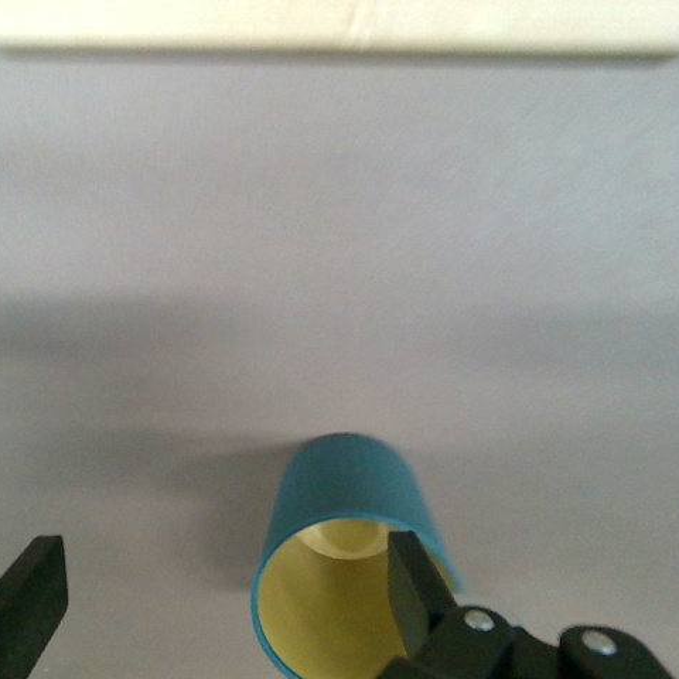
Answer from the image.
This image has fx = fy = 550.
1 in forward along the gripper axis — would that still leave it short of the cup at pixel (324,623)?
yes

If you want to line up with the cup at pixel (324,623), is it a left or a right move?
right

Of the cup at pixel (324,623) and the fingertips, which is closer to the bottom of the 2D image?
the cup at pixel (324,623)

